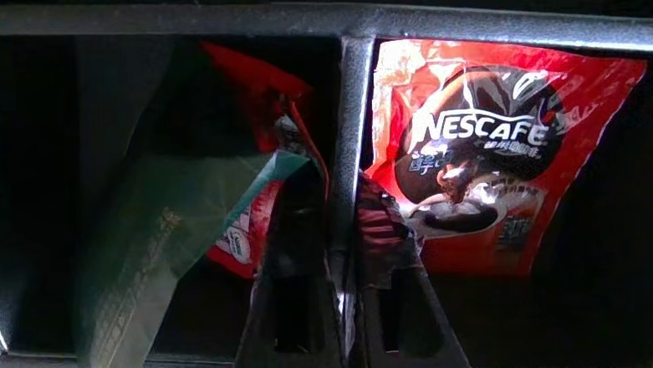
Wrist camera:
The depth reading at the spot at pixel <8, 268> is 0.147 metres.
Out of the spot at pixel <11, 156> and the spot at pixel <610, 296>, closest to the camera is the spot at pixel <11, 156>.
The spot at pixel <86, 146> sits 0.186 metres from the camera.
